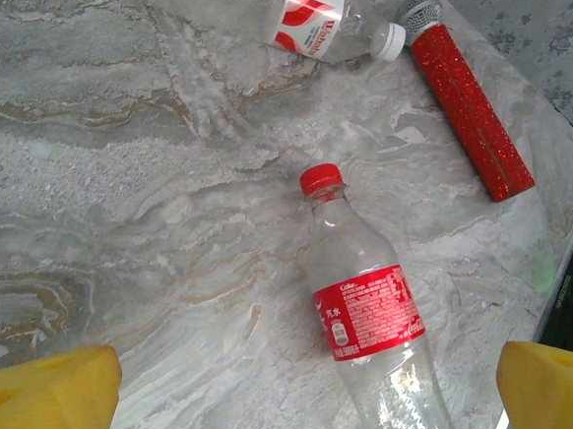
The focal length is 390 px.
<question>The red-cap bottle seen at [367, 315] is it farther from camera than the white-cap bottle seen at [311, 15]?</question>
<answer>no</answer>
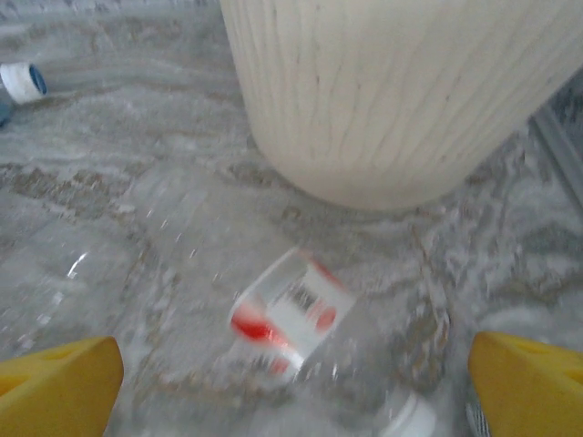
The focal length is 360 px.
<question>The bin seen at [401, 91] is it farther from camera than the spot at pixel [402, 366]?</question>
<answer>no</answer>
